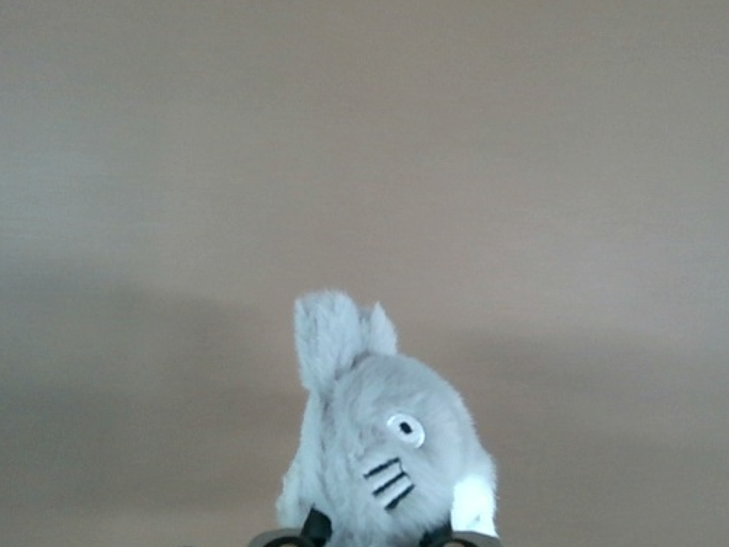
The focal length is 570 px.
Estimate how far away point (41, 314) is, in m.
0.290
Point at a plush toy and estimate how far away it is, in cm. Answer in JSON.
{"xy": [393, 463], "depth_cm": 12.7}
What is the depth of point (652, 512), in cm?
35.9
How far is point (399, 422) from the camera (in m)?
0.133
